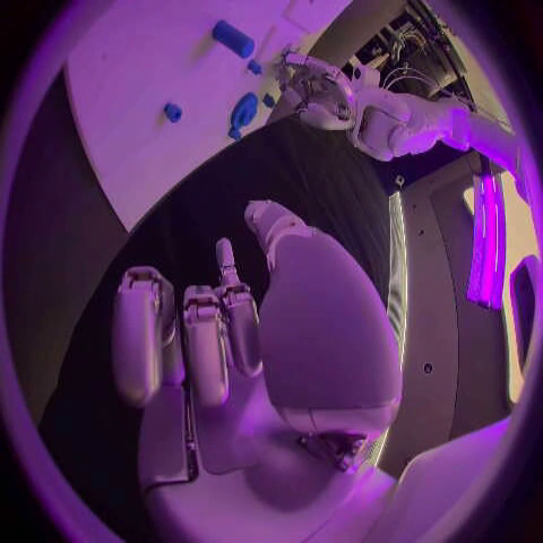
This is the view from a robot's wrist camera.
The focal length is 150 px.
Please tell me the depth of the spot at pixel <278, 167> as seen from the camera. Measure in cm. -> 89 centimetres.
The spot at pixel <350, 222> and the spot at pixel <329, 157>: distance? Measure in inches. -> 21 inches.
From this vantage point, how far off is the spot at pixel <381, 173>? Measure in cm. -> 217 centimetres.
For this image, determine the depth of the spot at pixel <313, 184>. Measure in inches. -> 42 inches.
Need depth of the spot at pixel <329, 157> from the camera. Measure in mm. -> 1249 millimetres.
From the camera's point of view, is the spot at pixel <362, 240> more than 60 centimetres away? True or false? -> True.
